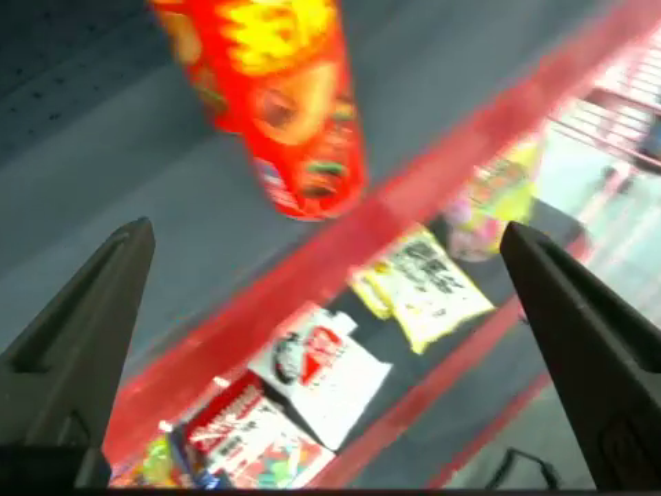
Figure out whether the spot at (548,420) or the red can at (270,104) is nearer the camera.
The red can at (270,104)
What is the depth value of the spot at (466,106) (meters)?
~0.31 meters
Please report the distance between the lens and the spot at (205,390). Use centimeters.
~27 centimeters
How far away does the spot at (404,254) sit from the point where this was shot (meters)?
~0.72 meters
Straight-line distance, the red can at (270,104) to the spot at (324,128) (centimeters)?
~3 centimeters
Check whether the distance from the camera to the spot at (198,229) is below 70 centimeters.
Yes
